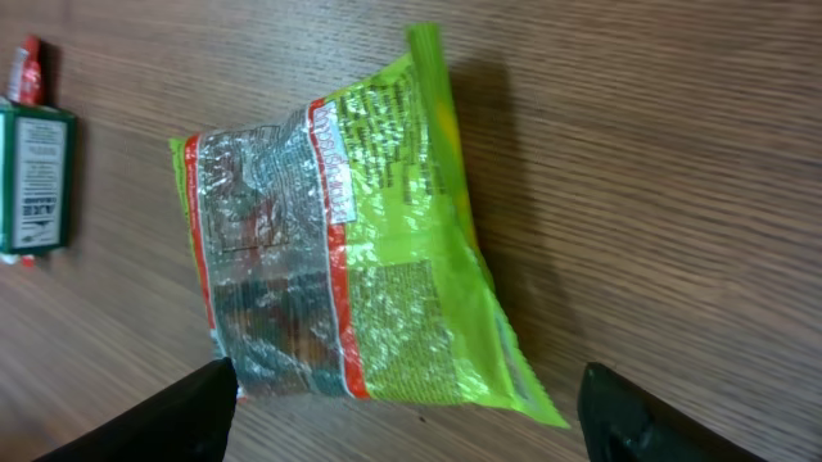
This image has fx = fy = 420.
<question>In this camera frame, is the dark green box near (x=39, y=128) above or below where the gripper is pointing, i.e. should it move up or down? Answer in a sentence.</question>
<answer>Judging by the wrist camera, the tool tip reaches alignment with the dark green box by moving up.</answer>
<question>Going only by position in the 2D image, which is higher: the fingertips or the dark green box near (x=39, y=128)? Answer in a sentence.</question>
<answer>In the 2D image, the dark green box near (x=39, y=128) appears higher than the fingertips.</answer>
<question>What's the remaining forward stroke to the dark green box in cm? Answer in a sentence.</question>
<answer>The axial distance from the jaws to the dark green box is 17.5 centimetres.</answer>
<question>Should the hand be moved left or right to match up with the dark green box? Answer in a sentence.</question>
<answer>With the gripper as reference, the dark green box sits to the left.</answer>
